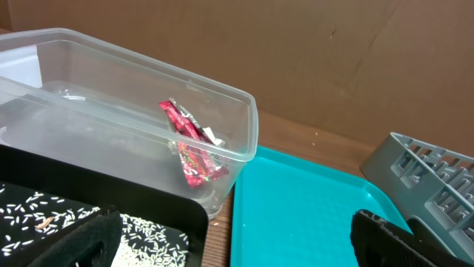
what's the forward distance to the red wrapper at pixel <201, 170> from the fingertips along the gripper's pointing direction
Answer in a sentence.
The remaining forward travel before the fingers are even with the red wrapper at pixel <201, 170> is 13.9 cm.

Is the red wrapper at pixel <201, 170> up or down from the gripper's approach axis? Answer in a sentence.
For pointing at the red wrapper at pixel <201, 170>, the required vertical shift in the end effector's frame is down.

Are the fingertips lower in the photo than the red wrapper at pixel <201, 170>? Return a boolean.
True.

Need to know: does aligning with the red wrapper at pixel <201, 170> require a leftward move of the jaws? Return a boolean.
True

